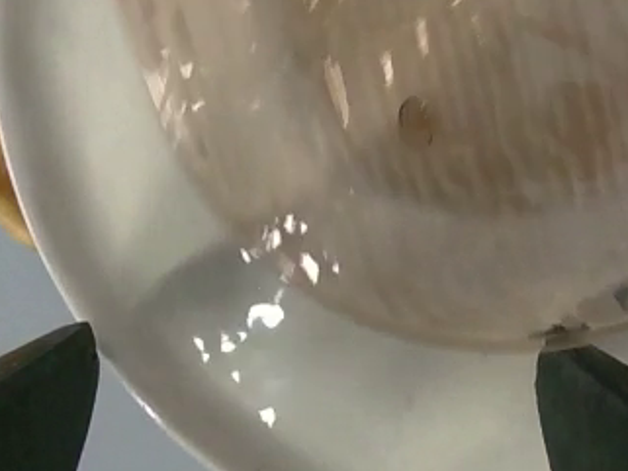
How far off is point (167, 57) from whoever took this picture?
14.3 centimetres from the camera.
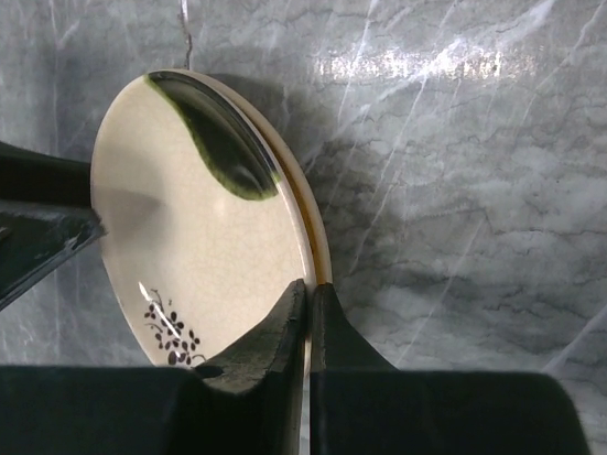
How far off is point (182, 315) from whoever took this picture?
23.0 centimetres from the camera.
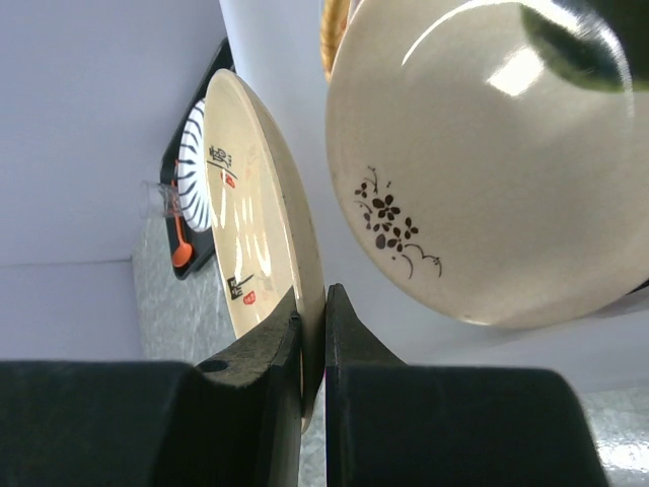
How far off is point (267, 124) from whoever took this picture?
12.4 centimetres from the camera.
